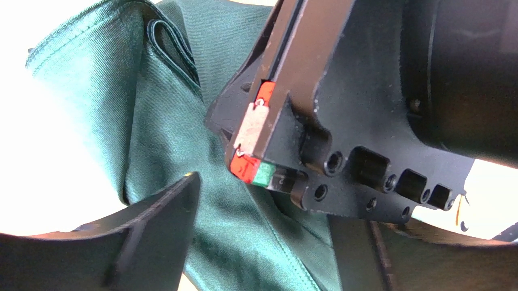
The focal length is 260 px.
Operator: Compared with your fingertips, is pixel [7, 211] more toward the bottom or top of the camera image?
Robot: Pixel [7, 211] is closer to the bottom edge than the fingertips.
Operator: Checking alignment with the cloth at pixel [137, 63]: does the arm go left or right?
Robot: Left!
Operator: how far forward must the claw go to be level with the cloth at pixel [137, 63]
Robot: I'd say 52mm.
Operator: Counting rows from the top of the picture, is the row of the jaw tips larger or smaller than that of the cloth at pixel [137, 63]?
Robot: The row number is larger for the jaw tips.
